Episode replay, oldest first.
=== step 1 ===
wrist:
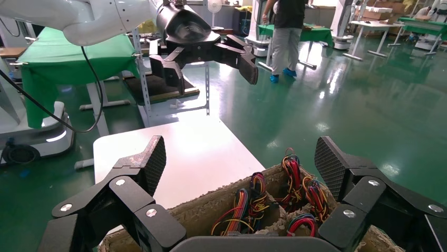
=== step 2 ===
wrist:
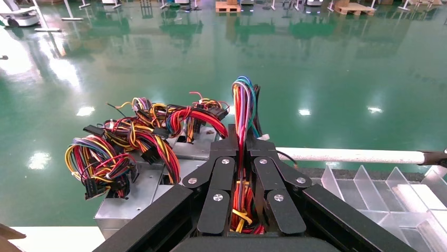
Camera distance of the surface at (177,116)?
0.33 m.
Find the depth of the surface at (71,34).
4.03 m.
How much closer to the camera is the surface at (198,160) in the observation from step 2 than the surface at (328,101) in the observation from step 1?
2.56 m.
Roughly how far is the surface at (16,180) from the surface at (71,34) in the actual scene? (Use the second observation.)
3.44 m.
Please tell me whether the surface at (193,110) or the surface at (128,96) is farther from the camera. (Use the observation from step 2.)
The surface at (128,96).
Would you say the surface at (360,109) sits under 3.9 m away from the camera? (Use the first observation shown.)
Yes.
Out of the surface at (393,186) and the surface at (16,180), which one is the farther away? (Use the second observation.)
The surface at (16,180).
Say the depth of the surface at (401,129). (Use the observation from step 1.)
2.47 m.
